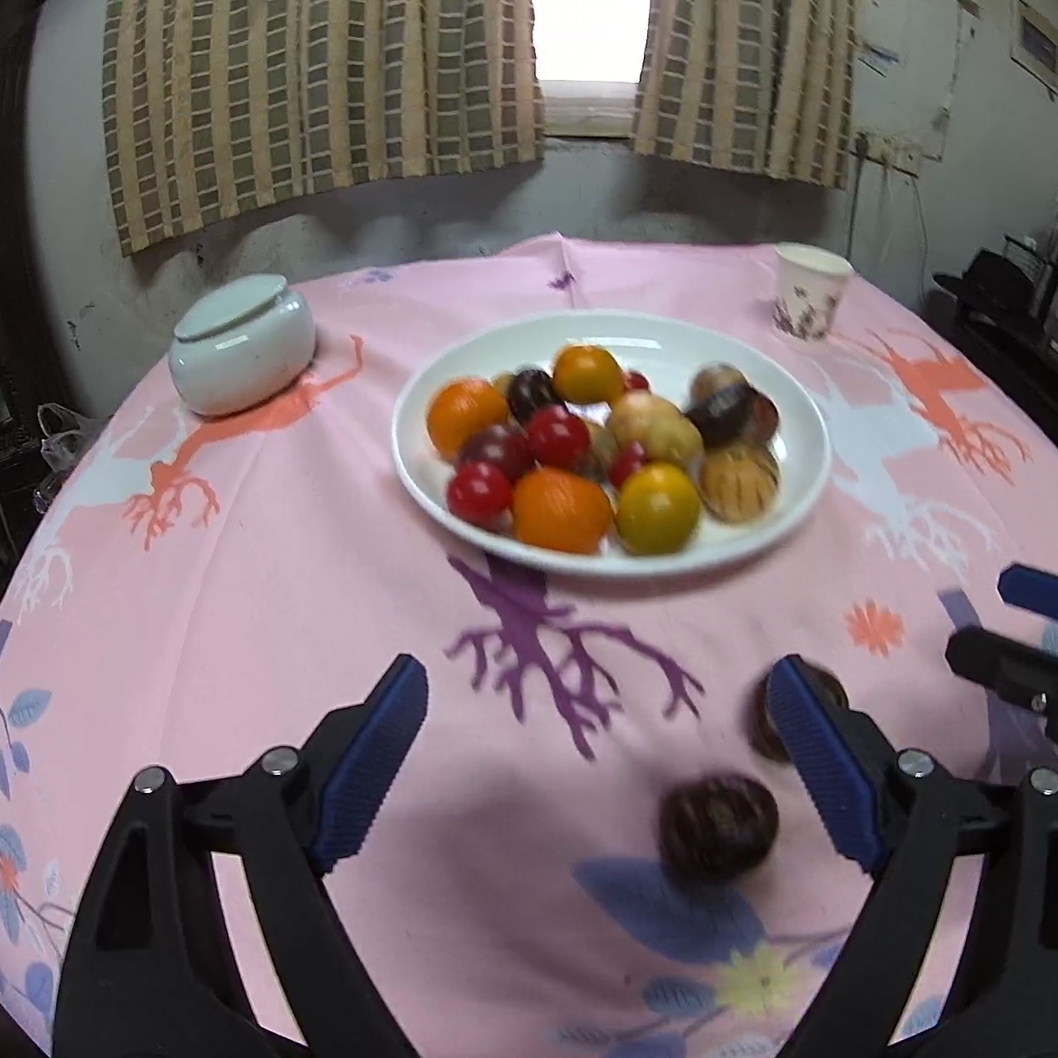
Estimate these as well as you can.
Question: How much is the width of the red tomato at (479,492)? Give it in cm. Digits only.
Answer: 2.8

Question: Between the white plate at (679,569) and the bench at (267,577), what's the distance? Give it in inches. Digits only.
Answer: 8.1

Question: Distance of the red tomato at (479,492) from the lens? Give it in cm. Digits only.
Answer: 21.1

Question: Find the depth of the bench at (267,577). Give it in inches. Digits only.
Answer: 8.7

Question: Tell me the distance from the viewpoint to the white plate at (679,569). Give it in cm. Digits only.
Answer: 19.9

